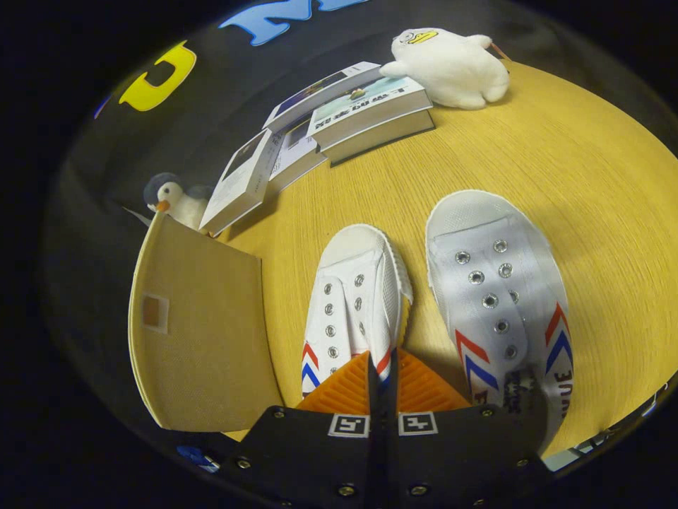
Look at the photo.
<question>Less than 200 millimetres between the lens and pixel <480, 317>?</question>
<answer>yes</answer>
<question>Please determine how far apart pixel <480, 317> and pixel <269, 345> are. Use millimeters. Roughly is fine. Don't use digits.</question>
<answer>two hundred fifty millimetres</answer>
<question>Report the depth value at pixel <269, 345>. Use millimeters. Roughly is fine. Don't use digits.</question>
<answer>two hundred sixty-six millimetres</answer>
